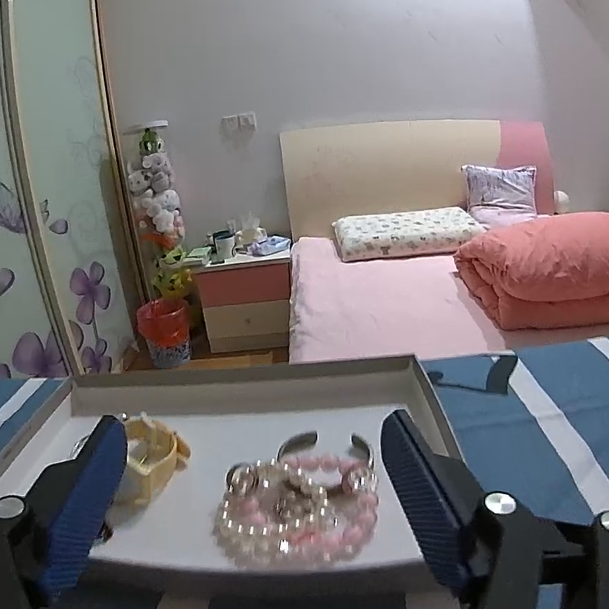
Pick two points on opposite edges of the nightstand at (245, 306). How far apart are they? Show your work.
True size ≈ 45.6 cm
Edge pixels: (241, 254), (250, 349)
Size in the image = sqrt((250 - 241)^2 + (349 - 254)^2) = 95 px
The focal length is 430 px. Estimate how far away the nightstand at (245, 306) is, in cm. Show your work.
Distance from the camera = focal length * true size / size in the image = 430 * 45.6 / 95 = 206.4 cm
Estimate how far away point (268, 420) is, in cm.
33.8
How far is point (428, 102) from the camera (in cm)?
184.3
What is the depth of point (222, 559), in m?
0.212
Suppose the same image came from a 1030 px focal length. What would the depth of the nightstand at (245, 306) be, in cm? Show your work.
Distance from the camera = focal length * true size / size in the image = 1030 * 45.6 / 95 = 494.4 cm
